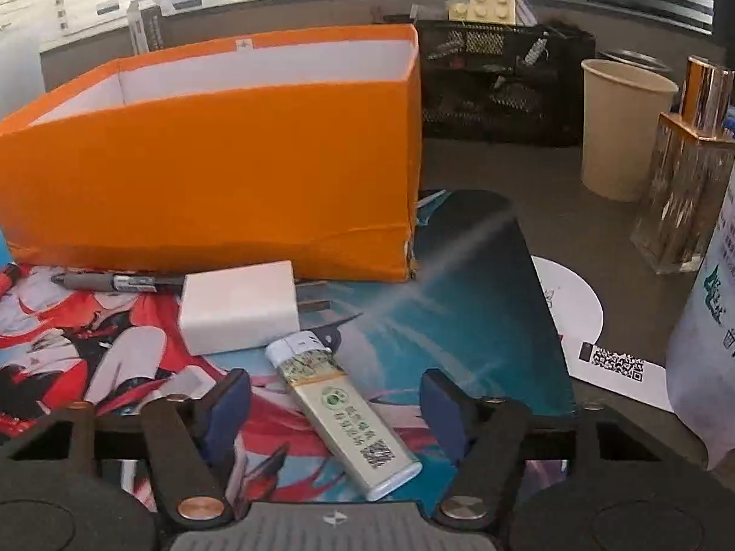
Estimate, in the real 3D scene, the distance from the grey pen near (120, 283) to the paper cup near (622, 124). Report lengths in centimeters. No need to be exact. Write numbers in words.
thirty-four centimetres
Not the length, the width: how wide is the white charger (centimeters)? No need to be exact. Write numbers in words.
five centimetres
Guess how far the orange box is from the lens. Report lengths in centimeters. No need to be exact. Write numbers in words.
twenty-one centimetres
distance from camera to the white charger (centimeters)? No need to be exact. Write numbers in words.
twenty centimetres
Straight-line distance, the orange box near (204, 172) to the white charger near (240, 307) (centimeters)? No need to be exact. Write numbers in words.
seven centimetres
